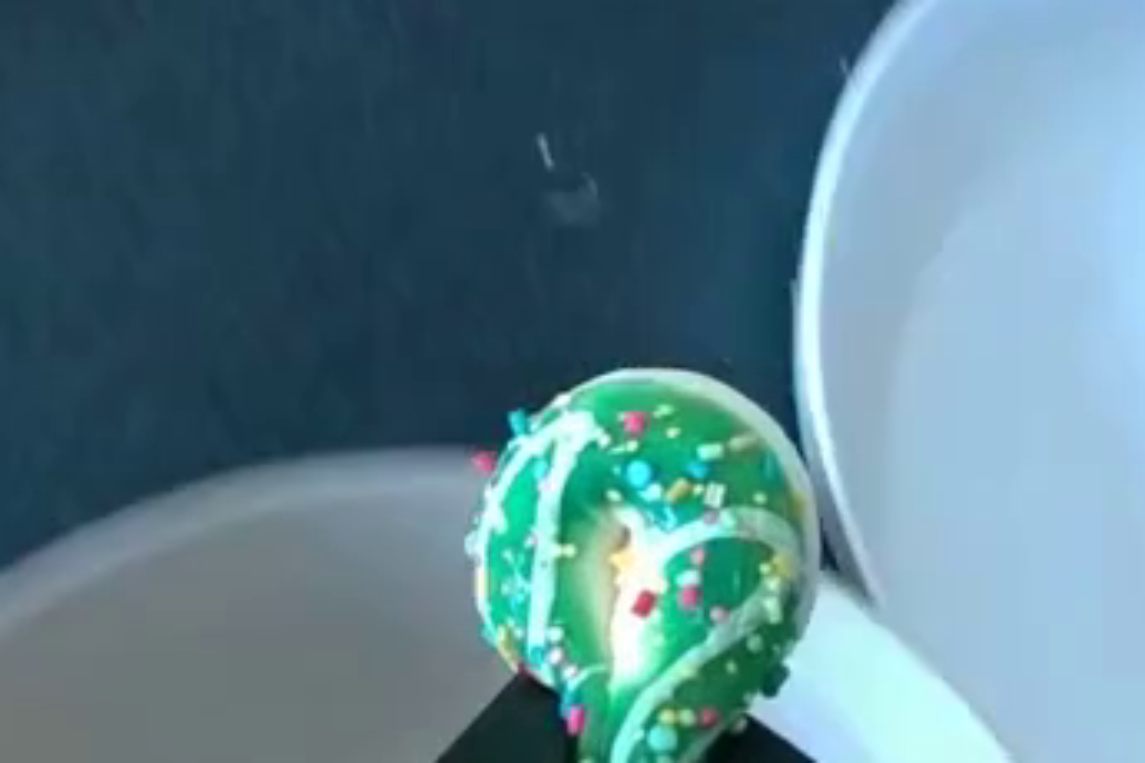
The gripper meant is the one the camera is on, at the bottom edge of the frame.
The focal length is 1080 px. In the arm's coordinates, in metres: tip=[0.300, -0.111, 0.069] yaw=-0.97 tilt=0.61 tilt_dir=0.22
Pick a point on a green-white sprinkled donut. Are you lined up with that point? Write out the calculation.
Green-white sprinkled donut: at (642, 582)
Spot straight below the gripper: (625, 729)
Gap right in the picture ≈ -0.009 m
Gap up in the picture ≈ 0.010 m
Picture right, in the arm's axes = (cos(yaw), sin(yaw)) = (cos(-0.97), sin(-0.97)) = (0.565, -0.825)
Picture up, in the arm's axes = (-sin(yaw), cos(yaw)) = (0.825, 0.565)
Move = gap right × picture right + gap up × picture up = -0.009 × (0.565, -0.825) + 0.010 × (0.825, 0.565) = (0.003, 0.013) m
Target = tip + move = (0.300, -0.111) + (0.003, 0.013) = (0.303, -0.098) m
Length of the move = √(0.003² + 0.013²) = 0.013 m
Lined up (within 0.02 m)? 0.013 < 0.02, so yes
